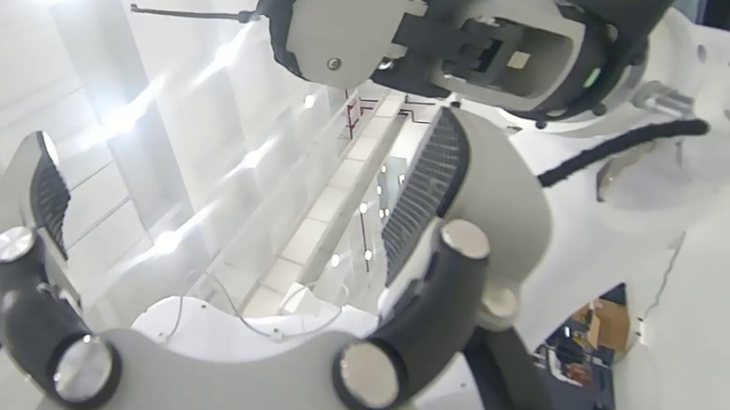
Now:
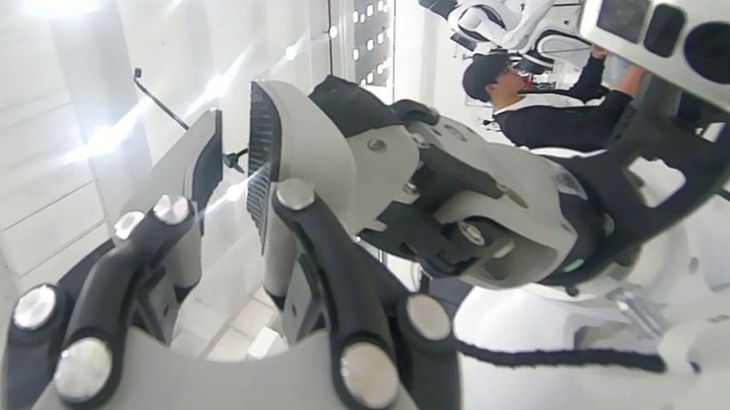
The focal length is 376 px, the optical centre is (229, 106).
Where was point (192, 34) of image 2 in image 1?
[194, 5]
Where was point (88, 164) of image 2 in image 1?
[107, 145]
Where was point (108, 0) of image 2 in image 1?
out of view
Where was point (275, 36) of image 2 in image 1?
out of view
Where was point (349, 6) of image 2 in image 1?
out of view
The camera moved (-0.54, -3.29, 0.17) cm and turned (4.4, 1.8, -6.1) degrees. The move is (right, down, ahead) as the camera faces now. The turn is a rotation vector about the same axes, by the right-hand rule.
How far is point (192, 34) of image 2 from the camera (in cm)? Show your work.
Same point in image 1: (194, 5)
Lens distortion: small
With the camera's turn undone = (194, 5) rotated by (-4.4, -1.8, 6.1) degrees = (192, 31)
Shift in y = 31 - 34 = -3 px, too small to triangulate
Estimated depth ≈ 456.2 cm
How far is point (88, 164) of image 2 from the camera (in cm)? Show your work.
Same point in image 1: (107, 145)
Lens distortion: small
With the camera's turn undone = (107, 145) rotated by (-4.4, -1.8, 6.1) degrees = (87, 161)
Shift in y = 161 - 164 = -3 px, too small to triangulate
Estimated depth ≈ 364.5 cm
